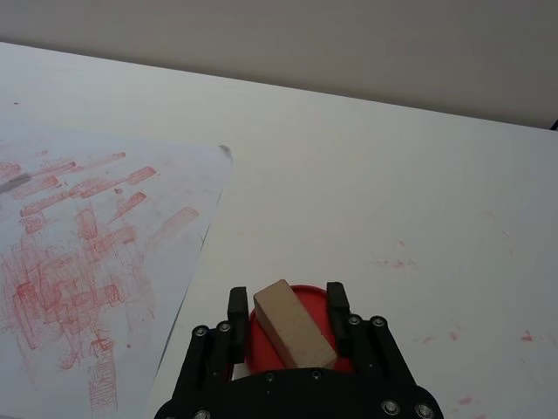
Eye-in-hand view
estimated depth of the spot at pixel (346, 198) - 10.3 in
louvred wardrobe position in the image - No louvred wardrobe in view
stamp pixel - (294, 324)
